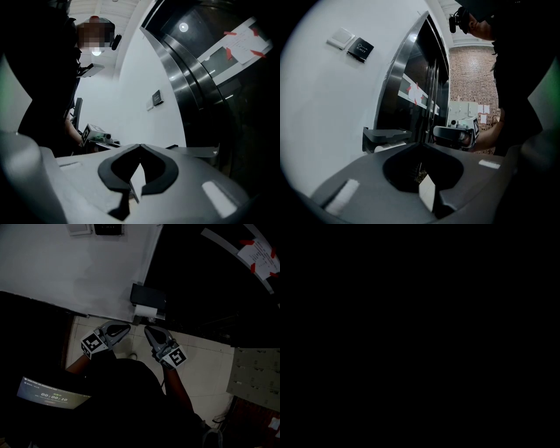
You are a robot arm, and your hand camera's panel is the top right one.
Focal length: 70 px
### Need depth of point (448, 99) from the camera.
1203 mm

